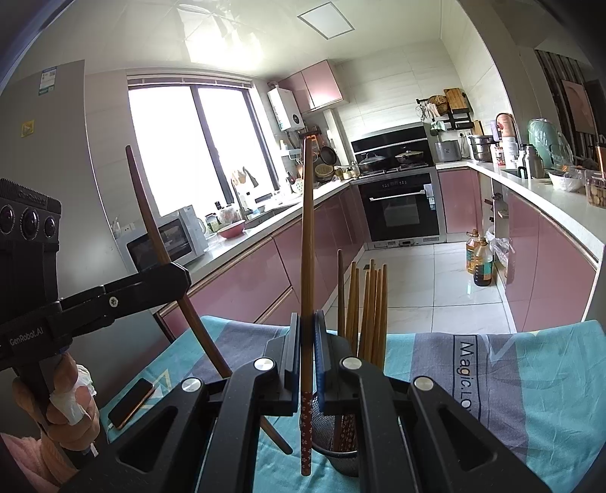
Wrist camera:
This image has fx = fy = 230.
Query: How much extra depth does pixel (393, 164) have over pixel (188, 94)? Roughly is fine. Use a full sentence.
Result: Behind pixel (188, 94), at a greater camera distance, sits pixel (393, 164), by 74 cm.
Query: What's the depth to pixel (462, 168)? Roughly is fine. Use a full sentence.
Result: Pixel (462, 168) appears at a camera distance of 164 cm.
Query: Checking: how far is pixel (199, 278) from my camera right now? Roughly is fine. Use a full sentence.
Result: The depth at pixel (199, 278) is 84 cm.
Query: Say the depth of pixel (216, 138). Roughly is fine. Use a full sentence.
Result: The range from the camera to pixel (216, 138) is 173 cm.
